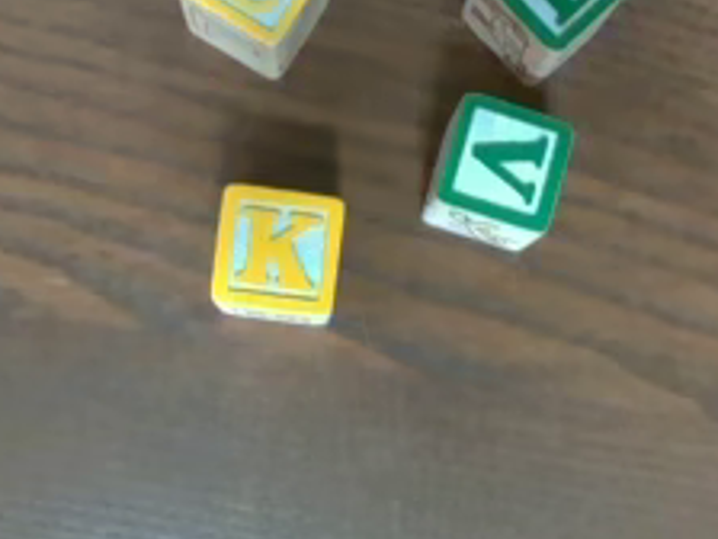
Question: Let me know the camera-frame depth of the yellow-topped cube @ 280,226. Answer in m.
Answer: The yellow-topped cube @ 280,226 appears at a camera distance of 0.258 m.

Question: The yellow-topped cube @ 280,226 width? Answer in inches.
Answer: The breadth of the yellow-topped cube @ 280,226 is about 1.2 in.

